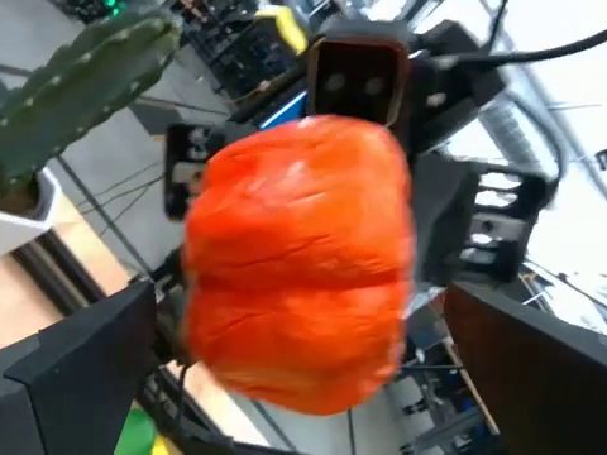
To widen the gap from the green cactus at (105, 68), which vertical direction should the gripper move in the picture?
down
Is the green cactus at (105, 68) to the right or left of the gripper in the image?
left
